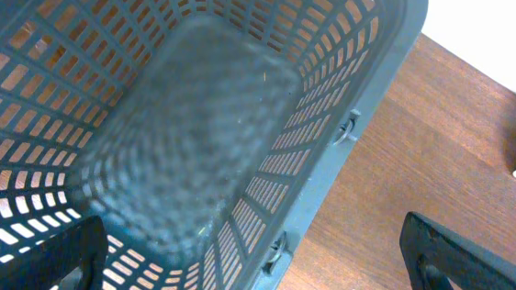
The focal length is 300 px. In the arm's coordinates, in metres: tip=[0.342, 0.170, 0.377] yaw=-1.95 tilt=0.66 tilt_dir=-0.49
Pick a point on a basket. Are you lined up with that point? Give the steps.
Basket: at (174, 78)
Spot straight below the gripper: (235, 195)
Gap right in the picture ≈ -0.102 m
Gap up in the picture ≈ 0.184 m
Picture right, in the arm's axes = (cos(yaw), sin(yaw)) = (cos(-1.95), sin(-1.95)) = (-0.370, -0.929)
Picture up, in the arm's axes = (-sin(yaw), cos(yaw)) = (0.929, -0.370)
Move = gap right × picture right + gap up × picture up = -0.102 × (-0.370, -0.929) + 0.184 × (0.929, -0.370) = (0.209, 0.027) m
Goal = tip + move = (0.342, 0.170) + (0.209, 0.027) = (0.551, 0.197) m
Distance to move = √(0.209² + 0.027²) = 0.211 m
Lined up (within 0.02 m)? 0.211 ≥ 0.02, so no
